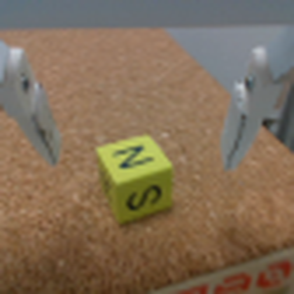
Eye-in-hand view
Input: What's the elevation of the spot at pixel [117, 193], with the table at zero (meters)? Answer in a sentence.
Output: Measured up from the table, the spot at pixel [117, 193] is at 0.026 meters.
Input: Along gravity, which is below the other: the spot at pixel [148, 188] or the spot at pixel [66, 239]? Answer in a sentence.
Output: Of the spot at pixel [148, 188] and the spot at pixel [66, 239], the spot at pixel [66, 239] is lower.
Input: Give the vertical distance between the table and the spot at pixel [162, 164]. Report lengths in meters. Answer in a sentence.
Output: The spot at pixel [162, 164] is 0.034 meters above the table.
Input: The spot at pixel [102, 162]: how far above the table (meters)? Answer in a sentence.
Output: Measured up from the table, the spot at pixel [102, 162] is at 0.033 meters.
